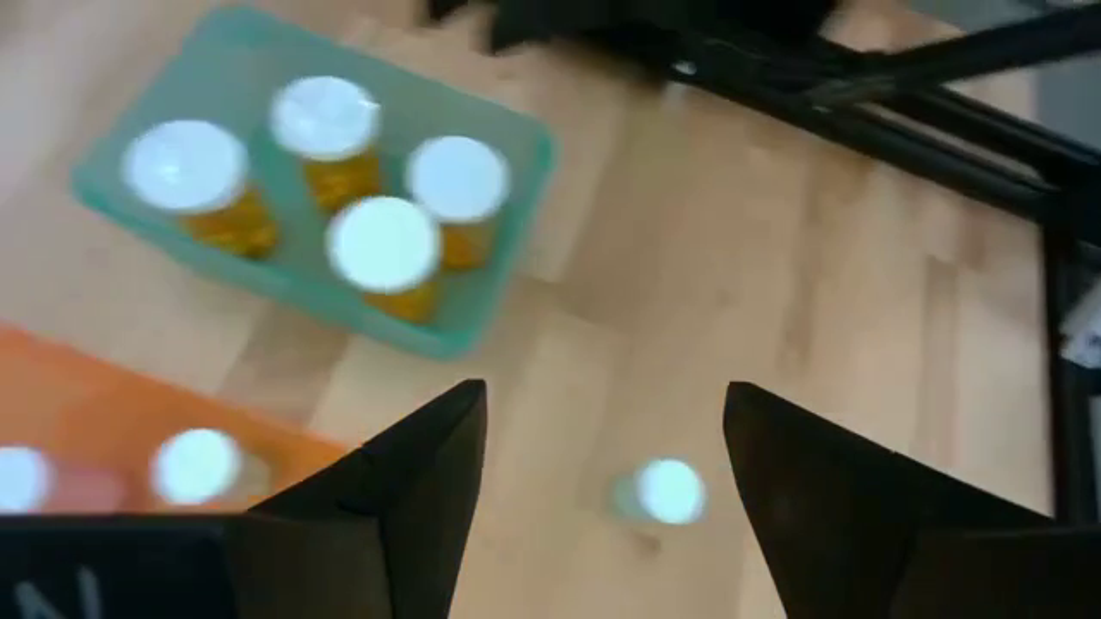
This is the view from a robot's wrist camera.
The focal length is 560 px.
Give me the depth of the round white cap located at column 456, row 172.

~0.257 m

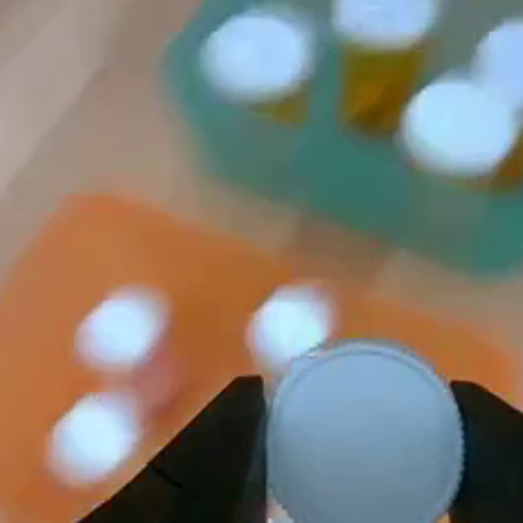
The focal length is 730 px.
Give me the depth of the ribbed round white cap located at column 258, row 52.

~0.313 m

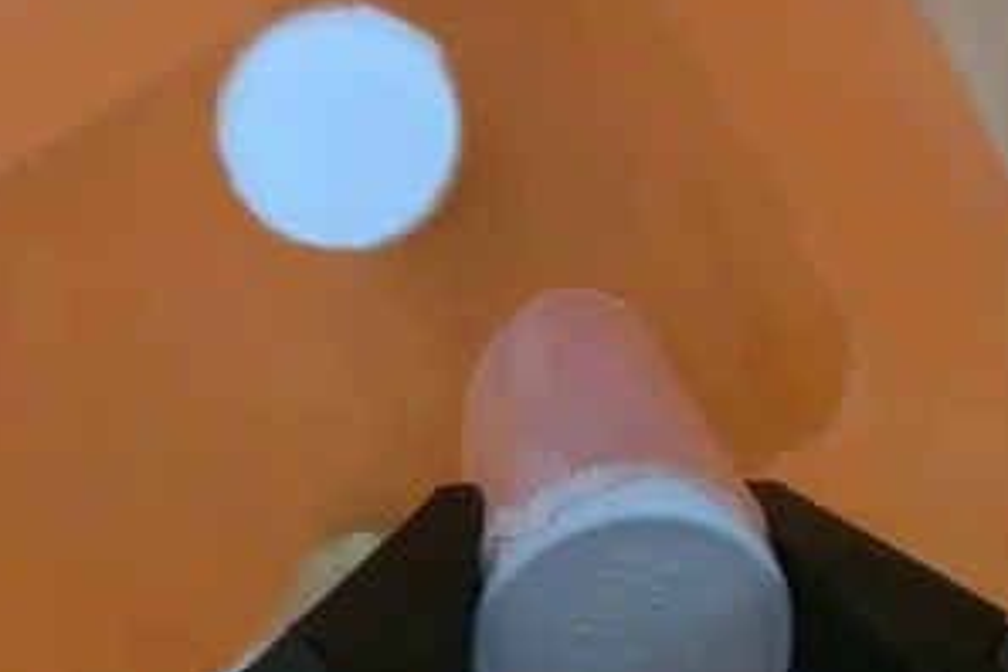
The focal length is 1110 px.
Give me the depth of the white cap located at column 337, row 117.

~0.122 m

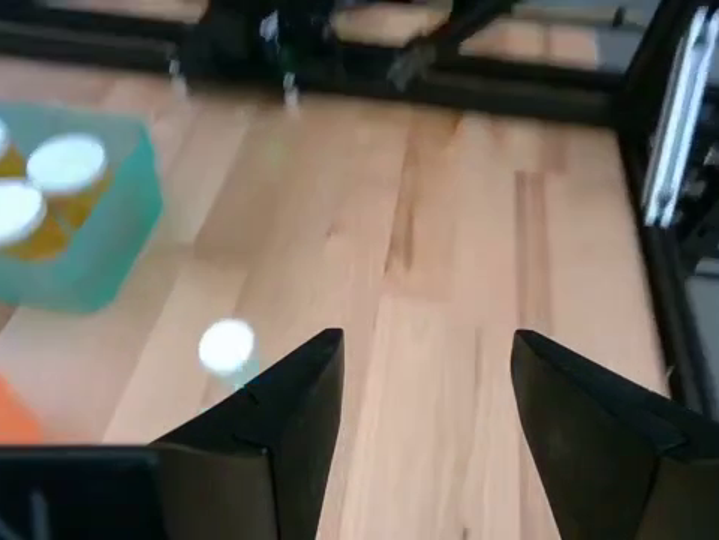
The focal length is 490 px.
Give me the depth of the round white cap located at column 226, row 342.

~0.243 m

